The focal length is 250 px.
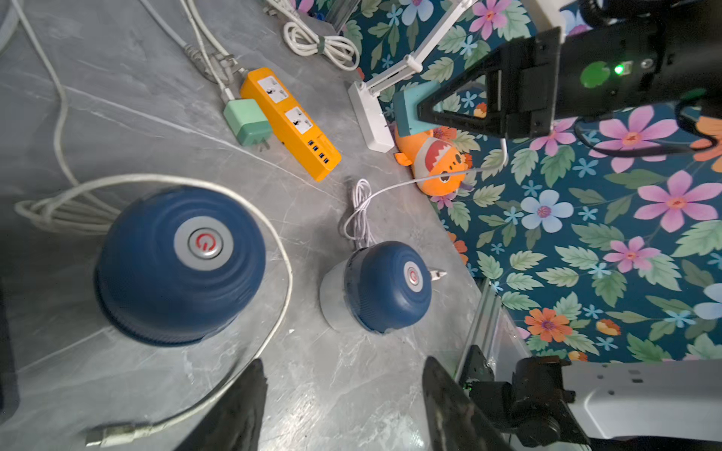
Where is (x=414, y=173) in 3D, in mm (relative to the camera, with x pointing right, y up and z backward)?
(150, 116, -583)

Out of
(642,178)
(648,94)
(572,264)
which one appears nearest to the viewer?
(648,94)

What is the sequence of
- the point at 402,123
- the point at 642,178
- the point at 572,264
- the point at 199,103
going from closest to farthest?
the point at 402,123, the point at 199,103, the point at 642,178, the point at 572,264

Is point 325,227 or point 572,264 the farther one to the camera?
point 572,264

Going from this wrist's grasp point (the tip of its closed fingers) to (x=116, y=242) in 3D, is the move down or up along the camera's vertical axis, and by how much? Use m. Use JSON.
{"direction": "up", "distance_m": 0.044}

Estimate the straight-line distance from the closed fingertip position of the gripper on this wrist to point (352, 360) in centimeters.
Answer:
23.6

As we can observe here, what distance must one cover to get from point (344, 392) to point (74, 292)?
0.837ft

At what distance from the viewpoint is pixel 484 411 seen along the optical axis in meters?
0.353

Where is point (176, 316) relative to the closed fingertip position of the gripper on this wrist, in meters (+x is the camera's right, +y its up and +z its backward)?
(-0.089, 0.007, -0.035)

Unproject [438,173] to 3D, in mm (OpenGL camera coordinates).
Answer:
(192, 107, -543)

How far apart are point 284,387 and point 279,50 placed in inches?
18.99

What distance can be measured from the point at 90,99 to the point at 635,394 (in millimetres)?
589

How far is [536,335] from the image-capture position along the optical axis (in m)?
0.655

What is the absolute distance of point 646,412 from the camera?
0.800 ft

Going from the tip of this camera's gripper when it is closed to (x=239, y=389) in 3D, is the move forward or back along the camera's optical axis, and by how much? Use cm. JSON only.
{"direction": "back", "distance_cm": 1.8}

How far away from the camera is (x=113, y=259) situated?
0.386 ft

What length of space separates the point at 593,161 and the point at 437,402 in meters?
0.613

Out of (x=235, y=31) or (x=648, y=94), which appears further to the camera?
(x=235, y=31)

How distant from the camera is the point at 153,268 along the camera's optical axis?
122 mm

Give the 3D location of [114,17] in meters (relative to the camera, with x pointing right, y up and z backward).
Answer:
(-0.252, 0.212, -0.272)

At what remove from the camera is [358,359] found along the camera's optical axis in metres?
0.314

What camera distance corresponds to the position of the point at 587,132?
1.542 feet

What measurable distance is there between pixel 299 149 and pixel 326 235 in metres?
0.121

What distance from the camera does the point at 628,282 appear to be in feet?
1.673

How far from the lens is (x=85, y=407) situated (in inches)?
6.44

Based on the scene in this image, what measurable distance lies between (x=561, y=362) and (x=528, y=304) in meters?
0.361

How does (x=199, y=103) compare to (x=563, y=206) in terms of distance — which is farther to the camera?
(x=563, y=206)
